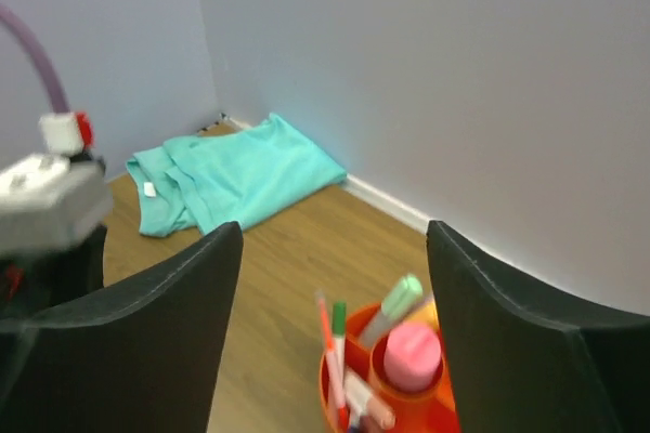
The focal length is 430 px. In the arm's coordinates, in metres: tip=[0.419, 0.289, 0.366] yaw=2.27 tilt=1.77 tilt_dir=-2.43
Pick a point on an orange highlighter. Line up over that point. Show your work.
Orange highlighter: at (330, 354)
Where the gripper would land: below the picture
Gap right in the picture ~ 0.000 m
Gap up in the picture ~ 0.090 m
Picture right, in the arm's axes = (cos(yaw), sin(yaw)) = (cos(2.27), sin(2.27)) = (-0.644, 0.765)
Picture up, in the arm's axes = (-sin(yaw), cos(yaw)) = (-0.765, -0.644)
Move = gap right * picture right + gap up * picture up = 0.000 * (-0.644, 0.765) + 0.090 * (-0.765, -0.644) = (-0.069, -0.058) m
Goal = tip + move = (0.419, 0.289) + (-0.069, -0.058) = (0.350, 0.231) m
Distance to move = sqrt((-0.069)**2 + (-0.058)**2) = 0.090 m
Already lined up (within 0.02 m)? 0.090 >= 0.02, so no
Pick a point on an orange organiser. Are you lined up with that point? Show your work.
Orange organiser: at (427, 411)
Where the gripper would land: below the picture
Gap right in the picture ~ 0.083 m
Gap up in the picture ~ 0.050 m
Picture right, in the arm's axes = (cos(yaw), sin(yaw)) = (cos(2.27), sin(2.27)) = (-0.644, 0.765)
Picture up, in the arm's axes = (-sin(yaw), cos(yaw)) = (-0.765, -0.644)
Move = gap right * picture right + gap up * picture up = 0.083 * (-0.644, 0.765) + 0.050 * (-0.765, -0.644) = (-0.092, 0.031) m
Goal = tip + move = (0.419, 0.289) + (-0.092, 0.031) = (0.327, 0.320) m
Distance to move = sqrt((-0.092)**2 + 0.031**2) = 0.097 m
Lined up (within 0.02 m)? 0.097 >= 0.02, so no
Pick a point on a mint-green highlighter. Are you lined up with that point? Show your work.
Mint-green highlighter: at (407, 291)
Where the gripper would land: below the picture
Gap right in the picture ~ 0.069 m
Gap up in the picture ~ 0.134 m
Picture right, in the arm's axes = (cos(yaw), sin(yaw)) = (cos(2.27), sin(2.27)) = (-0.644, 0.765)
Picture up, in the arm's axes = (-sin(yaw), cos(yaw)) = (-0.765, -0.644)
Move = gap right * picture right + gap up * picture up = 0.069 * (-0.644, 0.765) + 0.134 * (-0.765, -0.644) = (-0.147, -0.034) m
Goal = tip + move = (0.419, 0.289) + (-0.147, -0.034) = (0.272, 0.255) m
Distance to move = sqrt((-0.147)**2 + (-0.034)**2) = 0.151 m
Lined up (within 0.02 m)? 0.151 >= 0.02, so no
